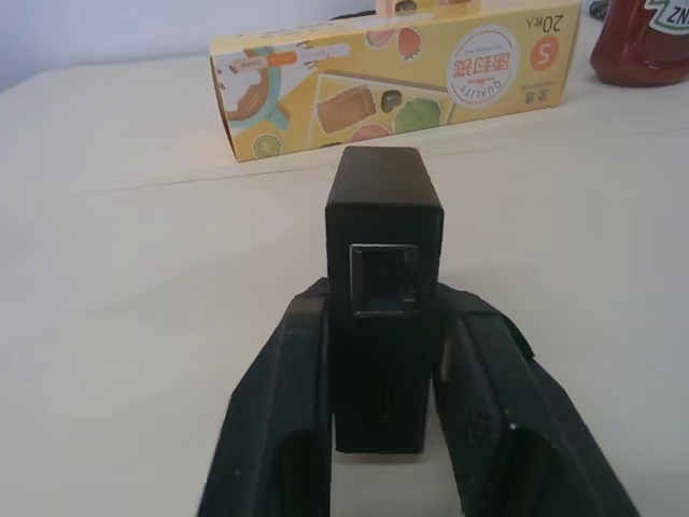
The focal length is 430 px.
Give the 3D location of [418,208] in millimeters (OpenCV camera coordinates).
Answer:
(12, -9, 71)

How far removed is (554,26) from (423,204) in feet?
0.76

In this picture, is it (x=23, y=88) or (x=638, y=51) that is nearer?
(x=638, y=51)

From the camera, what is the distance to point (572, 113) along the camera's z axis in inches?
10.23

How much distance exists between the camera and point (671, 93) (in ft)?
0.89

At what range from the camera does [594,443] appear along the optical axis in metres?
0.06

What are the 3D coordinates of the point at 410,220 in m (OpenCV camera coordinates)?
(0.011, -0.007, 0.072)

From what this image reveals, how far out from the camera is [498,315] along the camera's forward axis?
2.98 inches

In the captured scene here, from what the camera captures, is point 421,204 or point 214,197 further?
point 214,197

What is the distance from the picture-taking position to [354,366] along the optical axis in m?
0.08

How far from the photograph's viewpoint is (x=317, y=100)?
22.8cm

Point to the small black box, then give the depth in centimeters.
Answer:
[381,290], 7.6 centimeters

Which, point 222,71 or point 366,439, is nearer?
point 366,439

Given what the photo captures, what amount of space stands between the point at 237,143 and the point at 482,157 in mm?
131

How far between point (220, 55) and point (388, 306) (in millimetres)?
184

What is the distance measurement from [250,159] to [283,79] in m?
0.05

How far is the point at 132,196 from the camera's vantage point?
221 millimetres

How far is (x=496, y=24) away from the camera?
22.8 centimetres
